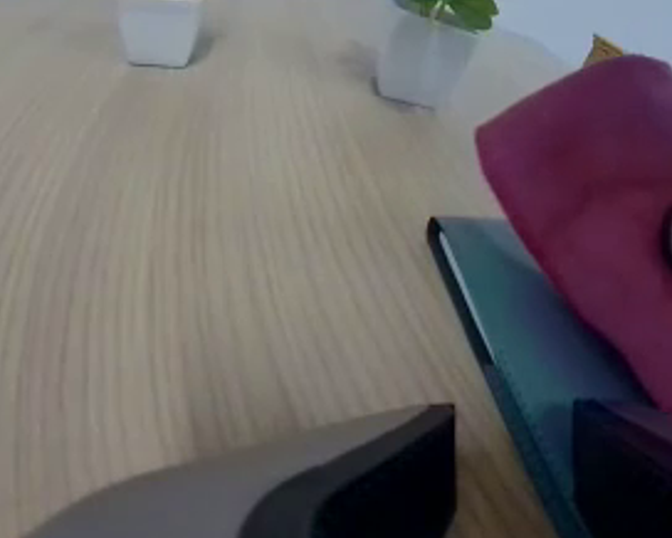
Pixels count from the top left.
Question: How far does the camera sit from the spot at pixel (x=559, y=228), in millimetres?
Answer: approx. 104 mm

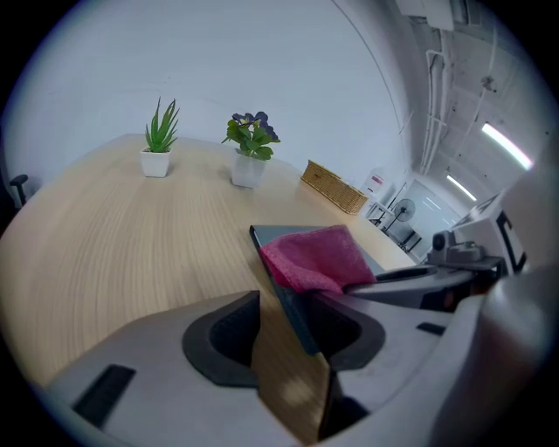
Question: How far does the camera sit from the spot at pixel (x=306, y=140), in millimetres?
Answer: approx. 932 mm

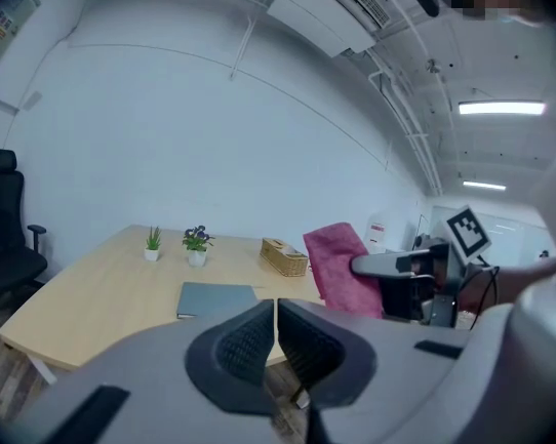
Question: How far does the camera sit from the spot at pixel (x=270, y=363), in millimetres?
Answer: approx. 248 mm

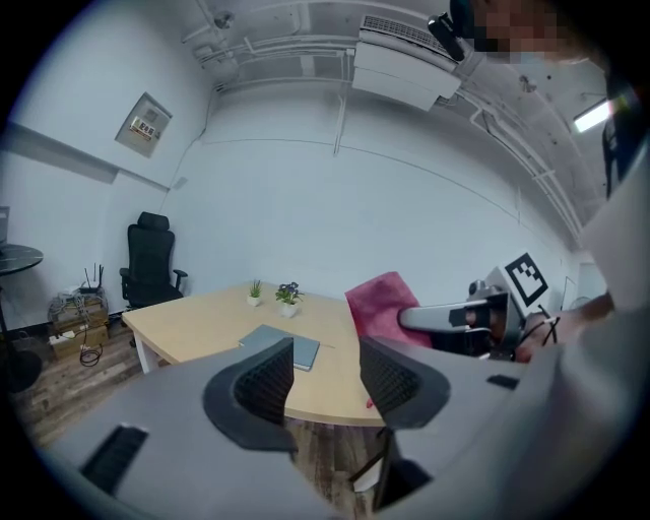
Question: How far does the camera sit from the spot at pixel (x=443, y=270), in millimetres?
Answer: approx. 1208 mm

